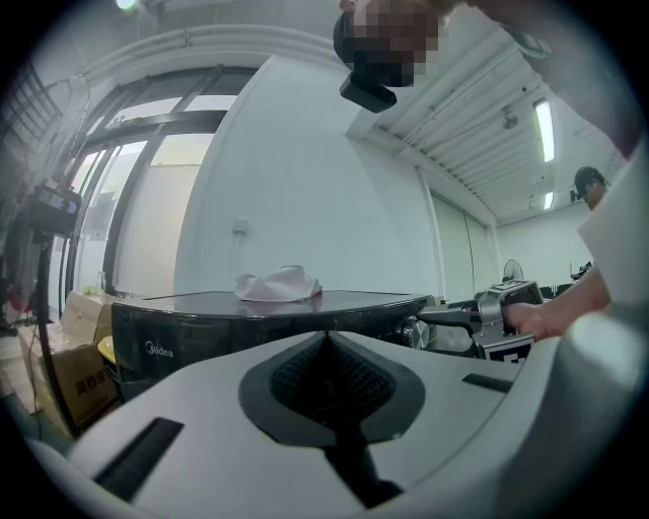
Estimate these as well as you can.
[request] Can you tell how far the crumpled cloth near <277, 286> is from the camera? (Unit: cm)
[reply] Approx. 31.2cm.
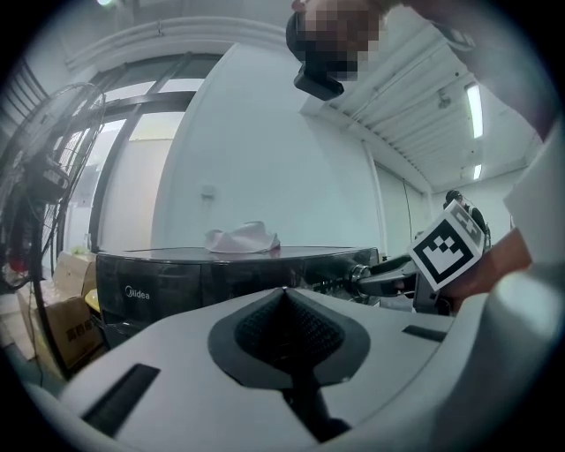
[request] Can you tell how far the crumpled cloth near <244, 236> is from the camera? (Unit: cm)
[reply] Approx. 32.0cm.
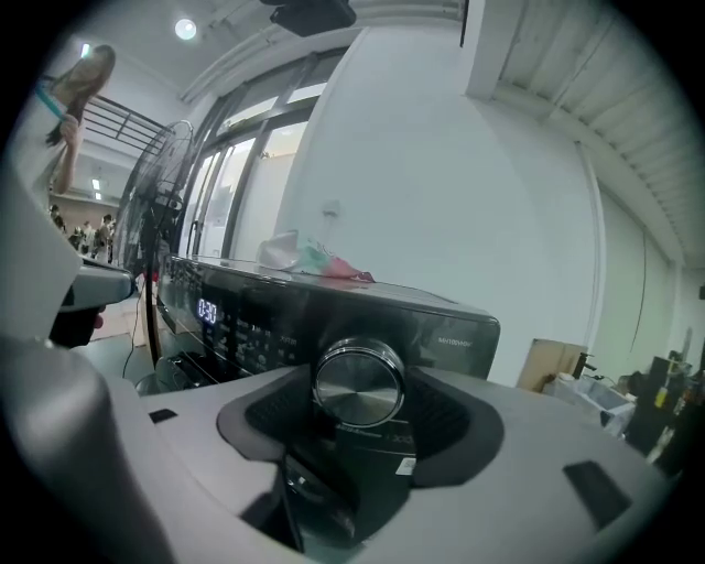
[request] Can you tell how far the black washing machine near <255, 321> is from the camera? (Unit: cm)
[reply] Approx. 11.1cm.
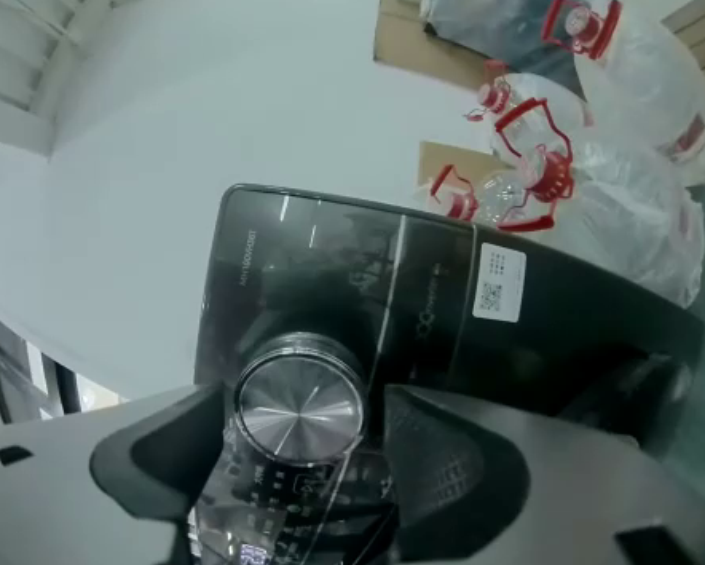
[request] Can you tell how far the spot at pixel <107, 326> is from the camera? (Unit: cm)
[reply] Approx. 79.1cm.
